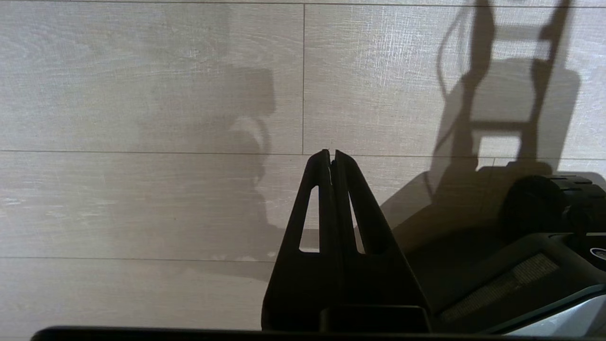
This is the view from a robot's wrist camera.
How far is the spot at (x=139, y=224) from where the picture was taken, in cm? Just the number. 51.0
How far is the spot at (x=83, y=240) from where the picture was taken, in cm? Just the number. 52.7
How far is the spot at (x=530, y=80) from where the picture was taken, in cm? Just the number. 40.6
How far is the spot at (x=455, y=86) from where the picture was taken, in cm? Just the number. 41.2
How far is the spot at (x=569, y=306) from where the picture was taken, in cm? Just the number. 24.1
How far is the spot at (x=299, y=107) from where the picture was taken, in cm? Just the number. 42.7
